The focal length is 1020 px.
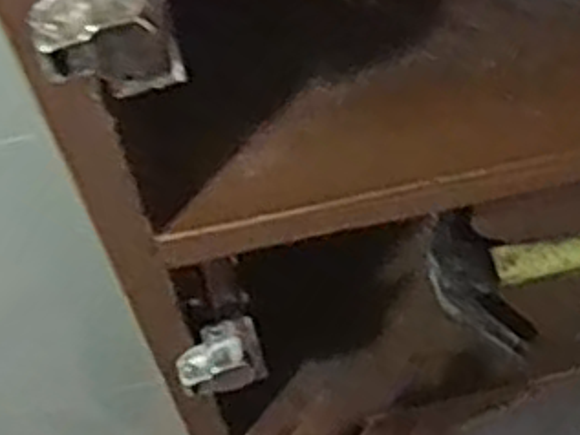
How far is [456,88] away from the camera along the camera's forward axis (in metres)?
0.423

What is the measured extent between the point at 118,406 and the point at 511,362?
94.8 centimetres

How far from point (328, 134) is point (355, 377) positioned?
211 millimetres

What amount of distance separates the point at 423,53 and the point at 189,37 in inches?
7.41

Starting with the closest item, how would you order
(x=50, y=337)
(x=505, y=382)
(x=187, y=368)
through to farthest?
(x=187, y=368)
(x=505, y=382)
(x=50, y=337)

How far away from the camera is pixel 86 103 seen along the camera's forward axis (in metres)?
0.332

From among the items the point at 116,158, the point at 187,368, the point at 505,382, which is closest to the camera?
the point at 116,158

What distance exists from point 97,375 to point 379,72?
107.5 centimetres

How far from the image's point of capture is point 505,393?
56.3 cm

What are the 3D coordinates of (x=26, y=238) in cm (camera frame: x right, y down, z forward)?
(-33.7, 2.7, 134.1)

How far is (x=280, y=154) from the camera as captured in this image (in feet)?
1.348

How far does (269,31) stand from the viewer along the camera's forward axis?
22.55 inches

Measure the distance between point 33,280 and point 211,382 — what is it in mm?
942

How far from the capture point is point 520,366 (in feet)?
1.870

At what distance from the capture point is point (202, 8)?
1.863ft

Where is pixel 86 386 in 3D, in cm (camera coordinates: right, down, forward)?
(-27.4, 22.9, 141.2)

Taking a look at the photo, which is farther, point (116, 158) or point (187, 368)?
point (187, 368)

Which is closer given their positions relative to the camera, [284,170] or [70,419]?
[284,170]

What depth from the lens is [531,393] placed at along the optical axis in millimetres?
559

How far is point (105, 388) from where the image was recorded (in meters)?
1.422

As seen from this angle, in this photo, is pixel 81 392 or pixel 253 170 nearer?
pixel 253 170

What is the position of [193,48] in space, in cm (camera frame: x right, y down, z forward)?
(-5.4, -9.4, 57.5)

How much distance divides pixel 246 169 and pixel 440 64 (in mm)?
94
